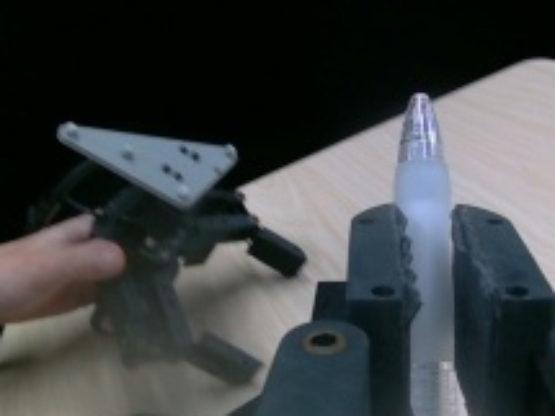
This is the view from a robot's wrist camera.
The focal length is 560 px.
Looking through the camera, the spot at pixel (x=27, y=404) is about 387 mm away.
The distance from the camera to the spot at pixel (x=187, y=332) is 327 mm.
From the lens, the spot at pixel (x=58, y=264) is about 334 mm away.
